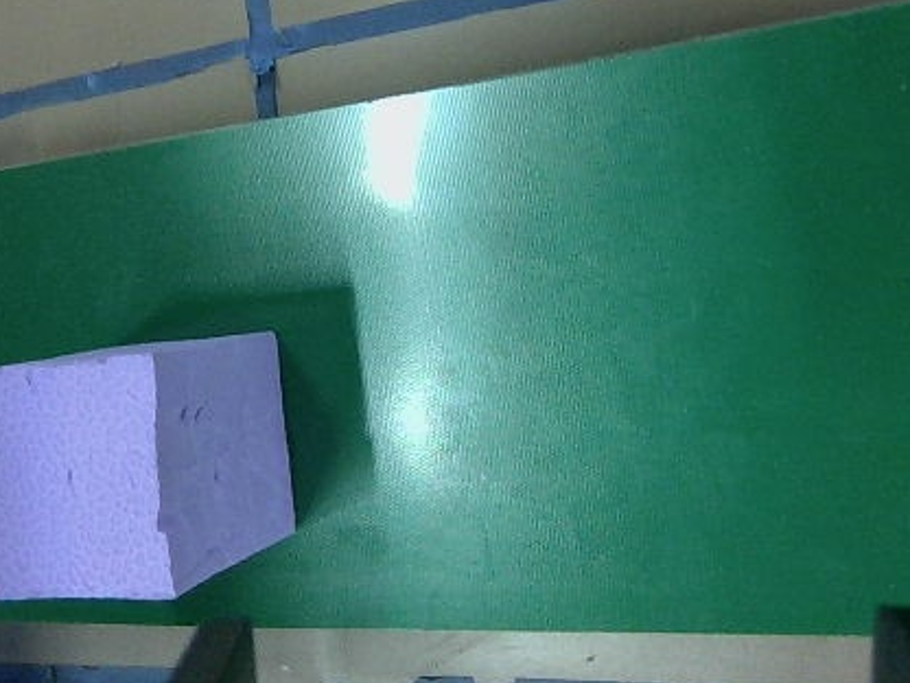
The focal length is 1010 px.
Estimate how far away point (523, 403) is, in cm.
27.2
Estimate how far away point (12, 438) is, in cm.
25.6
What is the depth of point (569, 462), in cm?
26.8
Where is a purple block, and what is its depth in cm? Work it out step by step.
Location: (130, 465)
Endpoints: (117, 350), (142, 598)
Size in the image = √((142 − 117)² + (598 − 350)²) = 249 px
Physical size ≈ 6.1 cm
Distance = focal length × physical size ÷ size in the image = 1010 × 6.1 ÷ 249 = 24.7 cm
